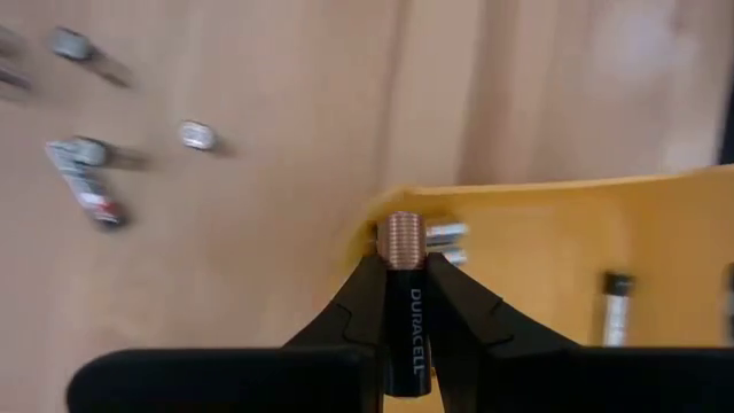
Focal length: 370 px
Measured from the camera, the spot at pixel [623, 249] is 226 mm away.
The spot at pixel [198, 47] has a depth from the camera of 172 mm.
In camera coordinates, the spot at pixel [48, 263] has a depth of 163 mm.
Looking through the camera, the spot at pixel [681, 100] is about 237 mm away.
